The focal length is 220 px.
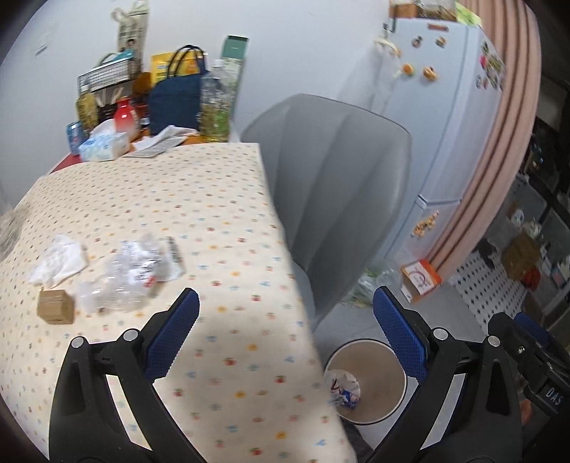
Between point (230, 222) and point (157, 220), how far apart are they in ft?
0.367

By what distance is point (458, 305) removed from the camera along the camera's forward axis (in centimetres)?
109.2

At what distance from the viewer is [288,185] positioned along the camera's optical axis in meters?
0.606

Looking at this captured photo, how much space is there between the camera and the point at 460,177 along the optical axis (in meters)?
0.805

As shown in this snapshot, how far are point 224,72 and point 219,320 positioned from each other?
0.555 meters

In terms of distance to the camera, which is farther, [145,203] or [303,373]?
[145,203]

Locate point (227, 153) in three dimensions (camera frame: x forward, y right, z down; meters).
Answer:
(0.482, -0.134, -0.174)

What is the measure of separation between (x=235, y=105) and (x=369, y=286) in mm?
1032

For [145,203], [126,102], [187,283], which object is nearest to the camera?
[187,283]

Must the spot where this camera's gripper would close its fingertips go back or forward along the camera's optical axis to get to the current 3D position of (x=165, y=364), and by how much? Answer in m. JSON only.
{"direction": "back", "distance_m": 0.065}

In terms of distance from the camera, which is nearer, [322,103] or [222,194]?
[222,194]

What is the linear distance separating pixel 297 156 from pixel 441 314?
1290 millimetres

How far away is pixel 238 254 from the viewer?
261 mm

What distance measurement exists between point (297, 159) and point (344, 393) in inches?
29.40

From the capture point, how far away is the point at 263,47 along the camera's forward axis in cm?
70.5

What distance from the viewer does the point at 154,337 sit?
6.5 centimetres

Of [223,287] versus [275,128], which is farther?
[275,128]

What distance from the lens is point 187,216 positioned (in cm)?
30.1

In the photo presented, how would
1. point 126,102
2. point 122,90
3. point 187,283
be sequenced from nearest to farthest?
point 187,283 < point 126,102 < point 122,90

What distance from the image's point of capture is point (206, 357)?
16.2cm

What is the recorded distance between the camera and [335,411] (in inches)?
5.52

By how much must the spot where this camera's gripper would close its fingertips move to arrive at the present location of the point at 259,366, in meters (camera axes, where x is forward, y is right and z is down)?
(0.034, -0.022, 0.087)

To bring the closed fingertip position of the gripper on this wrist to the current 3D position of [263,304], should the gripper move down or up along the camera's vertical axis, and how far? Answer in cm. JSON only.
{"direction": "down", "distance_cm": 4.4}

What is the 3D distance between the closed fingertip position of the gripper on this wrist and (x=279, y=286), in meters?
0.110

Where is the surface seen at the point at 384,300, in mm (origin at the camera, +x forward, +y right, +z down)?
(96, 49, 36)

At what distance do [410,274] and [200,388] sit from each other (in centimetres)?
129.4

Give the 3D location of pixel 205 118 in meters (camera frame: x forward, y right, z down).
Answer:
(0.503, -0.211, -0.292)
